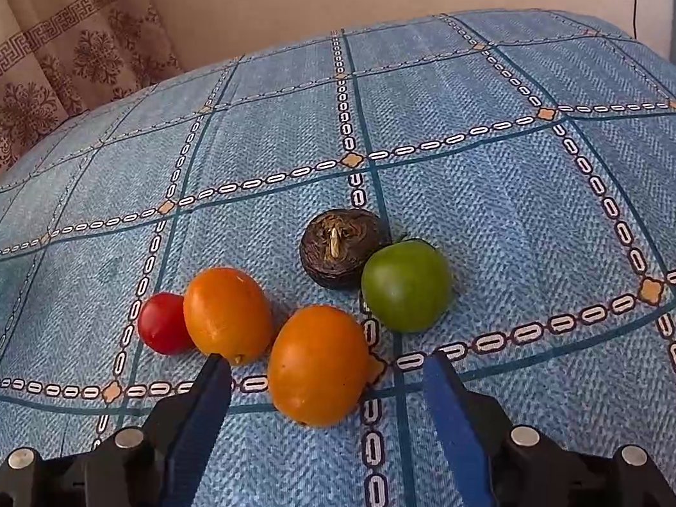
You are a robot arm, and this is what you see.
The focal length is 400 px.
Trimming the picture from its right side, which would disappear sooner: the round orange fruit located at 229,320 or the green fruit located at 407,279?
the green fruit

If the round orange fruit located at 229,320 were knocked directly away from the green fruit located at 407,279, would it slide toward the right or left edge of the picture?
left

